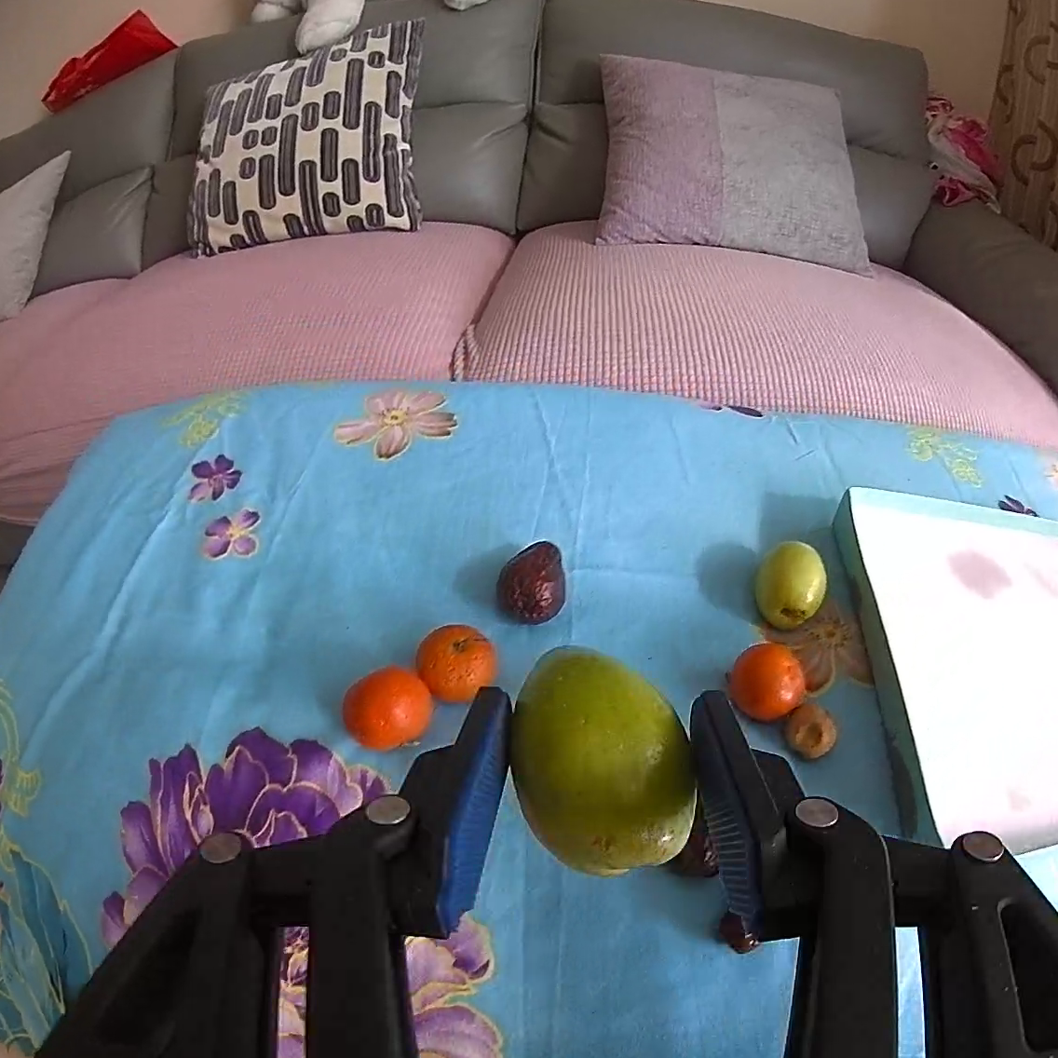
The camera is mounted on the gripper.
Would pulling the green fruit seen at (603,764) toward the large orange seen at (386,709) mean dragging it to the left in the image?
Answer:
yes
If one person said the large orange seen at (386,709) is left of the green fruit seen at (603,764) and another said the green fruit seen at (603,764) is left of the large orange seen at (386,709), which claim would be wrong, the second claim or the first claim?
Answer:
the second claim
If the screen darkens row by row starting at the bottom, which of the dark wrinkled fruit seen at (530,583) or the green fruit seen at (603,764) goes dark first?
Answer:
the green fruit
